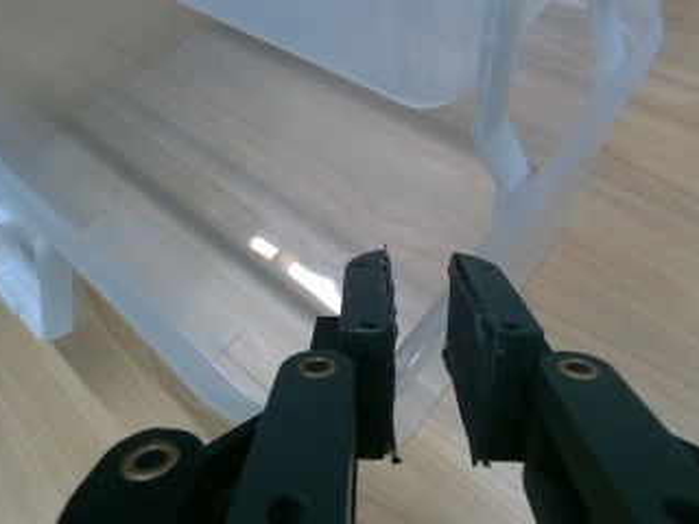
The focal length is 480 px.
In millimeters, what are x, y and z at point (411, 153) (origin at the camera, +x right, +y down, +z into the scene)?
(36, -62, 270)

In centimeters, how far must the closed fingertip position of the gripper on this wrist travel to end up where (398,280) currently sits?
11.9

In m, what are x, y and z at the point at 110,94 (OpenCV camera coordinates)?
(-0.171, -0.120, 0.348)

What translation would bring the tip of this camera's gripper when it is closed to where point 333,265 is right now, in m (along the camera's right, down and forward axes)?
(-0.023, -0.007, 0.130)

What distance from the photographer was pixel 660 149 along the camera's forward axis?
0.793 feet

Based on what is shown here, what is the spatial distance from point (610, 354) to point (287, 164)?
19.7 cm

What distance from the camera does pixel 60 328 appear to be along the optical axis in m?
0.20

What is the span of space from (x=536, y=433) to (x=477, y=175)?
20.1 centimetres

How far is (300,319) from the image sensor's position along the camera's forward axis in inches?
9.06

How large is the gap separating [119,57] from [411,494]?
0.37 m

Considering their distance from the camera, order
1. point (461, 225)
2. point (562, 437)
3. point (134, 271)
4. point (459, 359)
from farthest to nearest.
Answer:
point (134, 271) → point (461, 225) → point (459, 359) → point (562, 437)

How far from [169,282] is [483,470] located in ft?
0.59

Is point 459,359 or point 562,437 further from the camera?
point 459,359

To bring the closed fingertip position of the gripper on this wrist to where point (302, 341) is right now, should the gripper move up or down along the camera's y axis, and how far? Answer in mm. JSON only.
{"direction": "down", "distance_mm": 29}

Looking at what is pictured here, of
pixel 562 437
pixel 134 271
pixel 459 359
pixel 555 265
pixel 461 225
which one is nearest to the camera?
pixel 562 437

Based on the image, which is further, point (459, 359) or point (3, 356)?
point (3, 356)

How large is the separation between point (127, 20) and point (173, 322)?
0.950 ft

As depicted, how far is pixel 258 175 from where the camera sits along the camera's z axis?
0.28m

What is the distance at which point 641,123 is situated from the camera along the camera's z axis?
9.94 inches

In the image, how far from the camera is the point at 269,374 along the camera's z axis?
0.22 m

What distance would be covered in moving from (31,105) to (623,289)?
0.41m

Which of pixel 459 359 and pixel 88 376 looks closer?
pixel 459 359

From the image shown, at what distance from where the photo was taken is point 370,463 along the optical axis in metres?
0.19

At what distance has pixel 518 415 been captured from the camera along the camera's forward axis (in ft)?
0.25

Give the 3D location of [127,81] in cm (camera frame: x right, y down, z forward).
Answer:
(-16.0, -13.1, 35.2)

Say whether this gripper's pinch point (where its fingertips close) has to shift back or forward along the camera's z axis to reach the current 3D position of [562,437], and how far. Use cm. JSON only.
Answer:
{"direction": "back", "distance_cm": 5.2}

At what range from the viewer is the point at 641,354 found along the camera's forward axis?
0.19 m
